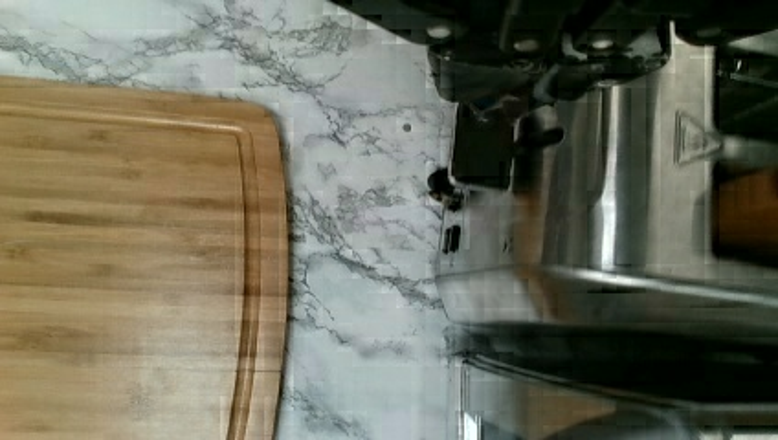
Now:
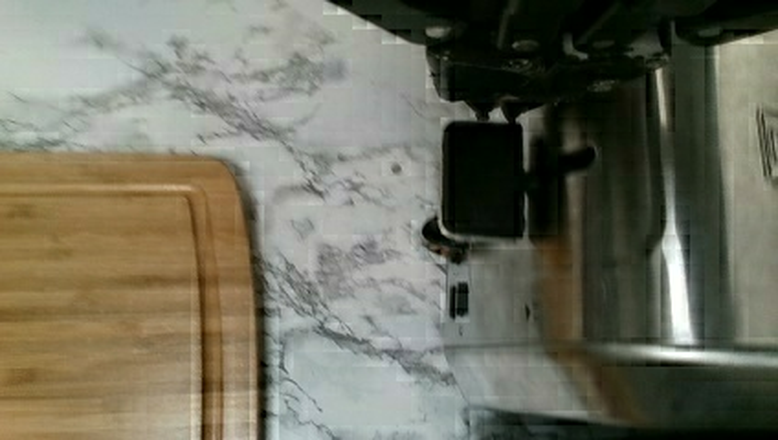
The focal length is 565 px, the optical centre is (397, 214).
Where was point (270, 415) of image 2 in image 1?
[293, 319]
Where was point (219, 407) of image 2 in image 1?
[256, 308]
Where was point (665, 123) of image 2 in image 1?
[614, 120]
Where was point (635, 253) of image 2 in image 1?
[582, 208]
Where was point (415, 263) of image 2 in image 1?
[417, 208]
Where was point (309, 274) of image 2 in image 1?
[329, 209]
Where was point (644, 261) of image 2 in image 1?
[586, 213]
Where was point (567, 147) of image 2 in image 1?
[546, 127]
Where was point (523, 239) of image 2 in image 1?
[507, 192]
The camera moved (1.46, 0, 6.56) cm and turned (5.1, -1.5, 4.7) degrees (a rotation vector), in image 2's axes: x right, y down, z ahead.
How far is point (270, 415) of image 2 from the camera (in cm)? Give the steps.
Match in image 1: (293, 319)
Lens distortion: small
With the camera's turn undone = (293, 319) rotated by (-5.1, 1.5, -4.7) degrees = (317, 379)
Disparity in x = 317 - 270 = 47 px
Pixels from centre = 317 - 397 = -80 px
Depth = (focal length · move right - pixels from centre · move ahead) / disparity = (565 · 1.46 - (-80) · 6.56) / 47 = (824.9 - (-524.8)) / 47 = 1349.7 / 47 = 28.7 cm
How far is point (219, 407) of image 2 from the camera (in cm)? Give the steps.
Match in image 1: (256, 308)
Lens distortion: small
With the camera's turn undone = (256, 308) rotated by (-5.1, 1.5, -4.7) degrees = (279, 371)
Disparity in x = 279 - 219 = 60 px
Pixels from centre = 279 - 397 = -118 px
Depth = (focal length · move right - pixels from centre · move ahead) / disparity = (565 · 1.46 - (-118) · 6.56) / 60 = (824.9 - (-774.08)) / 60 = 1598.98 / 60 = 26.6 cm
